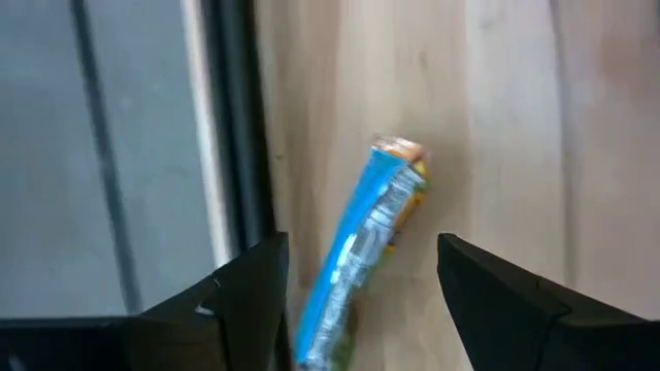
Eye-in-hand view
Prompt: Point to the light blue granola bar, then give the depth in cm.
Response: (366,232), 14 centimeters

